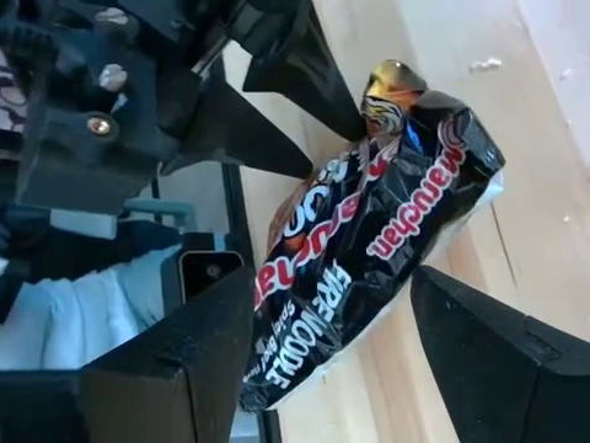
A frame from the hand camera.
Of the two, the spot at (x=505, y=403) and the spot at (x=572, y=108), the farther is the spot at (x=572, y=108).
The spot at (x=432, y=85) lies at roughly 7.4 inches from the camera.
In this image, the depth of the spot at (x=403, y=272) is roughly 5.0 inches.
